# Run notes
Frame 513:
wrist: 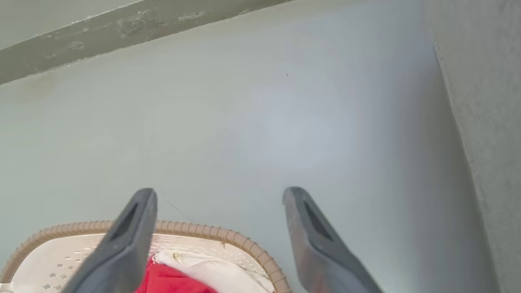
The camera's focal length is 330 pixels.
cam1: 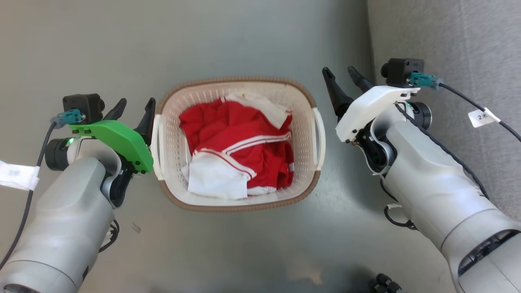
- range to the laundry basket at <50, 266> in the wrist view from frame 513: 30.5 centimetres
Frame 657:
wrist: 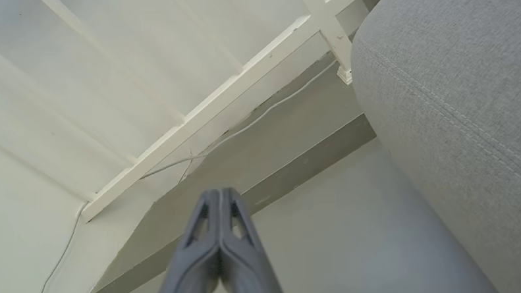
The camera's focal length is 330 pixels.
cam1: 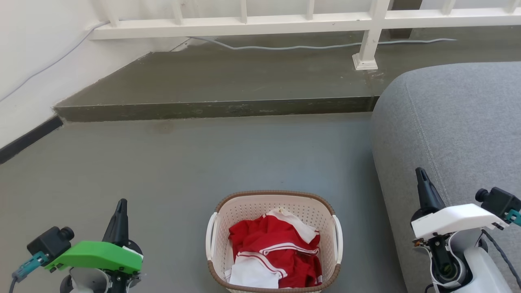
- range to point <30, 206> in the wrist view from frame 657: 80.1 centimetres
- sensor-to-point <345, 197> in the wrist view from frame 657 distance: 66.8 centimetres
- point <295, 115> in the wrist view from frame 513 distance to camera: 45.5 centimetres
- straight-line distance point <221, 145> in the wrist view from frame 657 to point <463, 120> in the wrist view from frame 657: 78.7 centimetres
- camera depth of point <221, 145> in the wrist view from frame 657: 98.9 centimetres
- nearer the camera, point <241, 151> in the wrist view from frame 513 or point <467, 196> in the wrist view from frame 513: point <467, 196> in the wrist view from frame 513
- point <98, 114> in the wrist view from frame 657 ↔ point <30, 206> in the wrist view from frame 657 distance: 34.6 centimetres
